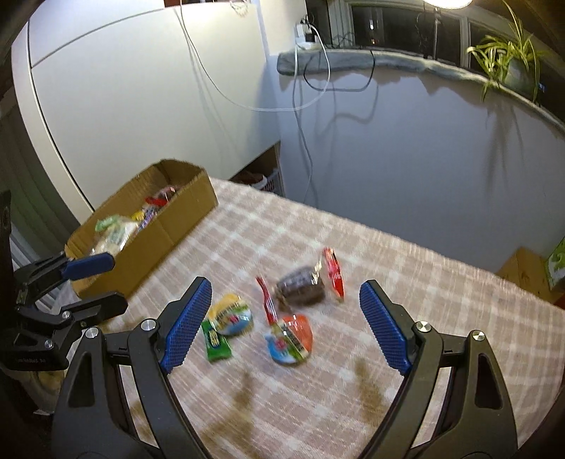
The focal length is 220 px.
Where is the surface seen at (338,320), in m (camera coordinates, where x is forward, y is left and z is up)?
(0.188, -0.052, -0.091)

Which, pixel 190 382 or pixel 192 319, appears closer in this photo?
pixel 192 319

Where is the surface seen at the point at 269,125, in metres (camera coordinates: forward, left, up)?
(0.692, 0.050, 0.338)

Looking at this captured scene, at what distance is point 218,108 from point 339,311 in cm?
54.2

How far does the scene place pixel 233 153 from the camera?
604mm

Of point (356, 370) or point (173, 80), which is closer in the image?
point (356, 370)

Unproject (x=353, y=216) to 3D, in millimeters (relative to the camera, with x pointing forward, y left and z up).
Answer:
(809, -264, 31)

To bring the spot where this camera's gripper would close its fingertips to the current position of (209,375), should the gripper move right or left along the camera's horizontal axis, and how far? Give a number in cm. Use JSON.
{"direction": "left", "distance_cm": 7.2}

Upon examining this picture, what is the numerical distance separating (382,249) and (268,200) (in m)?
0.18

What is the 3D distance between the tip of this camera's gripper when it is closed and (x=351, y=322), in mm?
100

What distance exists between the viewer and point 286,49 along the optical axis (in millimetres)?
578

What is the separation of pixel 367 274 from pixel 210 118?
509 millimetres

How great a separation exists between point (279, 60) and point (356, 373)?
0.73 m

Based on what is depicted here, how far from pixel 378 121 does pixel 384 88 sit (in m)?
0.10

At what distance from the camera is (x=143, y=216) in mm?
321

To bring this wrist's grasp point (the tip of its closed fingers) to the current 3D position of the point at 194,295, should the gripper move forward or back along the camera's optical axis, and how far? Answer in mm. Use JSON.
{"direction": "back", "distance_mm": 36}

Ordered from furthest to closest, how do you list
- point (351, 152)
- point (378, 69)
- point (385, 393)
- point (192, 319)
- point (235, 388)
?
point (351, 152) > point (378, 69) > point (235, 388) > point (385, 393) > point (192, 319)

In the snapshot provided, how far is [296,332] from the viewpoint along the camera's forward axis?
171 millimetres

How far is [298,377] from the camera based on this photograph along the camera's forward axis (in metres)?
0.15

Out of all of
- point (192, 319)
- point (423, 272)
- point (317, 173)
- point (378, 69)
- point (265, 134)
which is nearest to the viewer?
point (192, 319)

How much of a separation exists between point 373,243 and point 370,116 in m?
0.45

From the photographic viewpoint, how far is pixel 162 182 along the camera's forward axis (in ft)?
1.28

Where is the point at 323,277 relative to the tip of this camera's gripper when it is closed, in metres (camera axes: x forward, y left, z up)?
(0.070, -0.036, -0.014)

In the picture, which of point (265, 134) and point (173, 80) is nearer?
point (173, 80)

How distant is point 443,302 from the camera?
17.2 centimetres

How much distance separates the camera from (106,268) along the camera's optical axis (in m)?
0.15

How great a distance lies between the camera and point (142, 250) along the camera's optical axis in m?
0.23
